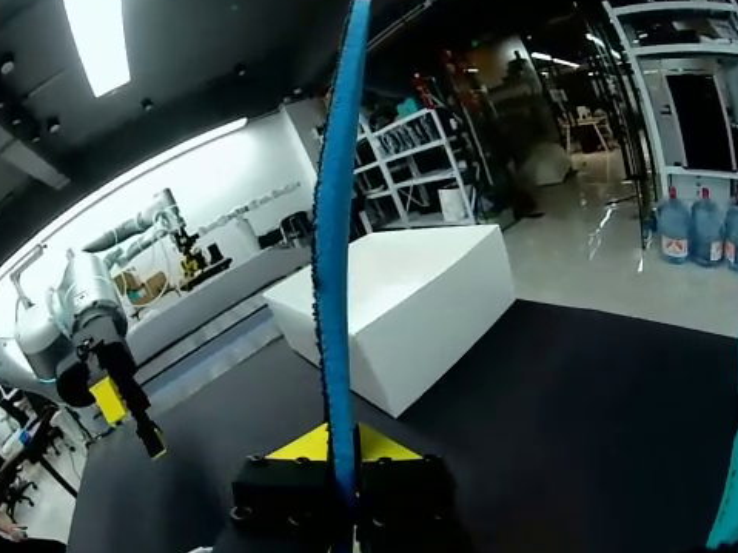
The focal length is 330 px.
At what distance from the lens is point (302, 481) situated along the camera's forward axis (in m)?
0.070

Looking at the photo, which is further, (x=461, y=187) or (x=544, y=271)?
(x=461, y=187)

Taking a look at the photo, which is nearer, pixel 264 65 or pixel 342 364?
pixel 342 364

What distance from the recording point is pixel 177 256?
3.744 meters

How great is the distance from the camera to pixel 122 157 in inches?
132.56

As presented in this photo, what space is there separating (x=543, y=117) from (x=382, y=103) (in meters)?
2.843

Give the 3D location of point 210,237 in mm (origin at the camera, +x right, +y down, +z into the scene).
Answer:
(-2027, -533, 3803)

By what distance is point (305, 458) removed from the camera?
82 millimetres

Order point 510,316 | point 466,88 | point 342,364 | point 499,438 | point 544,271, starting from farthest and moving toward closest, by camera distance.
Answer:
point 466,88, point 544,271, point 510,316, point 499,438, point 342,364

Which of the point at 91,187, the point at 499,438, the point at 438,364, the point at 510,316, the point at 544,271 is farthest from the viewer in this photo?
the point at 91,187

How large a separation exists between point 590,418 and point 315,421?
14.79 inches

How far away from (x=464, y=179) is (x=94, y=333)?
3413 millimetres

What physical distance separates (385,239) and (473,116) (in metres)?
3.003

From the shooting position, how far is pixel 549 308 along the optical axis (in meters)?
0.469

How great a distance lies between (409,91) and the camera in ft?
9.708

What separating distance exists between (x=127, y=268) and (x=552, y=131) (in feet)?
21.464

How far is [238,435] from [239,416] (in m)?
0.055

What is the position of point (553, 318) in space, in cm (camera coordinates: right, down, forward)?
(29.0, 5.8, 44.4)

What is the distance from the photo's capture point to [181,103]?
3725mm

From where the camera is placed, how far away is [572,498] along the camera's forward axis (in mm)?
196

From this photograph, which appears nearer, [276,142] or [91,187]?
[91,187]

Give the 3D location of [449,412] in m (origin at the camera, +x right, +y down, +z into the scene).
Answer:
(0.102, 0.165, 0.367)

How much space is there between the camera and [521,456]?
26.6 centimetres
